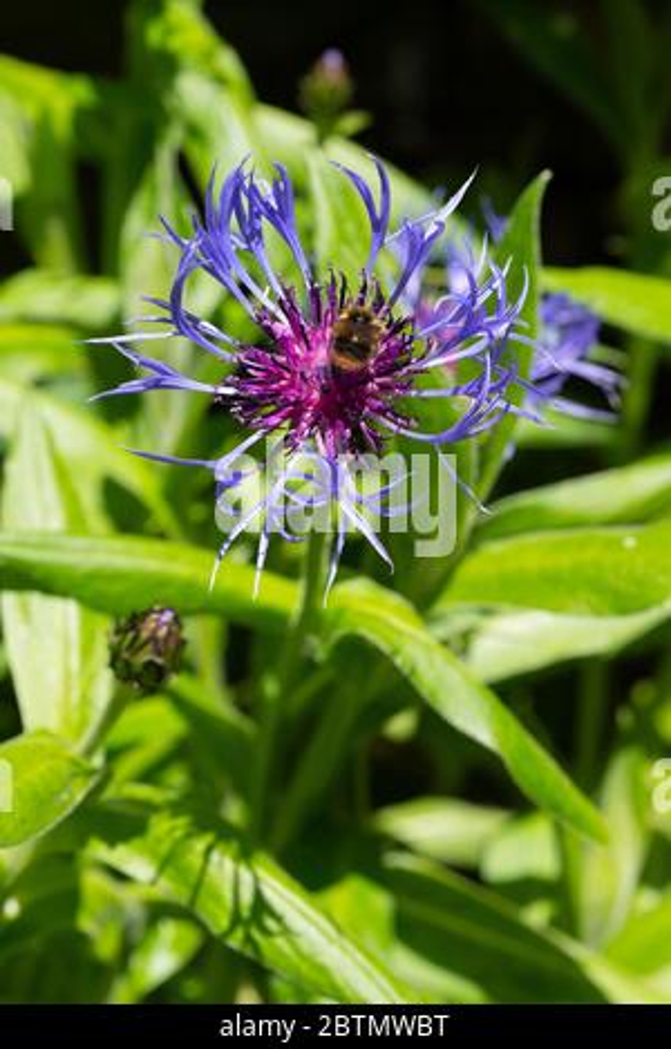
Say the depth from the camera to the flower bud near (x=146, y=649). The camera is 35.3 centimeters from the flower bud near (x=146, y=649).
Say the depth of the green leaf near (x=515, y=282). The camera is 36.3 centimeters from the green leaf near (x=515, y=282).
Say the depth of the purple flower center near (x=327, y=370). The camera is 33.4 centimeters from the purple flower center near (x=327, y=370).
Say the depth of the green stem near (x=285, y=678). The camera is 38.0 centimeters from the green stem near (x=285, y=678).
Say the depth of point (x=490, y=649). The camera is 41.9 centimeters from point (x=490, y=649).
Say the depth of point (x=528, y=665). The camera is 41.3 centimeters from point (x=528, y=665).
